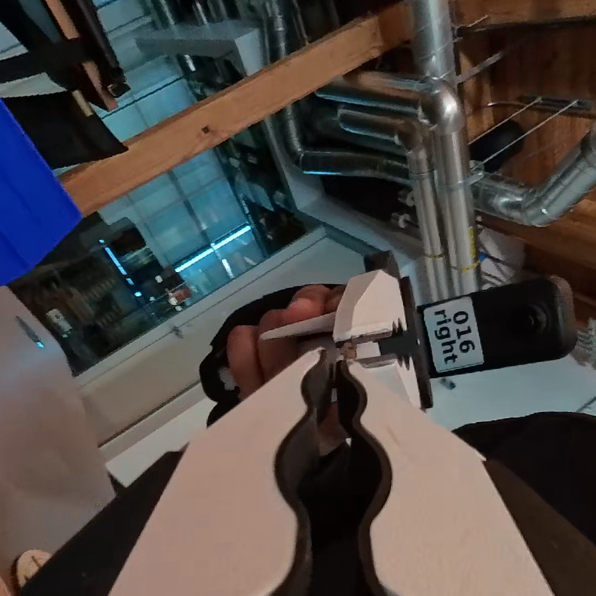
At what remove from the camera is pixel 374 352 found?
184 mm

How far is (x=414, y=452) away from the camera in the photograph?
3.58 inches

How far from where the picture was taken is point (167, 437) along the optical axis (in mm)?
3188

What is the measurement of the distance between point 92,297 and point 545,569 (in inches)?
206.62

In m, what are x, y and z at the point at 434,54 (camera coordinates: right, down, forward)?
(0.709, -1.163, 2.830)

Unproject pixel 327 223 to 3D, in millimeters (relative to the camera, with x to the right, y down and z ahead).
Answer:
(268, -528, 4282)

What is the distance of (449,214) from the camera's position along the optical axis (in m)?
2.919

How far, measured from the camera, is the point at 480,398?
3.139m

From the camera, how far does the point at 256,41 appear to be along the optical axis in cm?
426.0

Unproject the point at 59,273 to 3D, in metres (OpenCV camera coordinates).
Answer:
(-2.015, -0.127, 4.759)

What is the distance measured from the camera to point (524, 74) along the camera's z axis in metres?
3.275

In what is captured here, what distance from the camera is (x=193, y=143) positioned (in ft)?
9.446

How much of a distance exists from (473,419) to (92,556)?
329.6 centimetres

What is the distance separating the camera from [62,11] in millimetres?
1471
